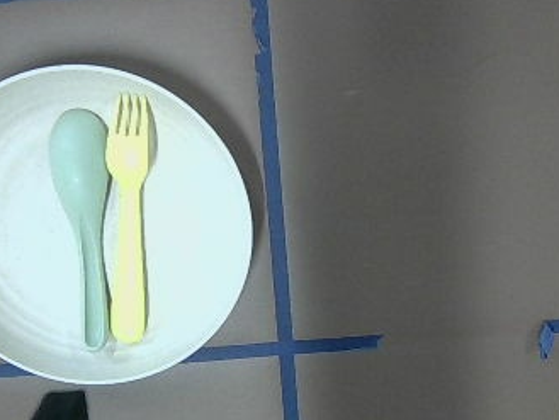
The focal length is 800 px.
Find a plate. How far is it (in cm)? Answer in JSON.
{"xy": [0, 249], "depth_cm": 50.5}
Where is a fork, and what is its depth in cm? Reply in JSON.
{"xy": [128, 133], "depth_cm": 46.9}
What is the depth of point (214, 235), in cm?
49.7
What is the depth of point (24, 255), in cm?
50.8
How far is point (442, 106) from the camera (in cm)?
47.7
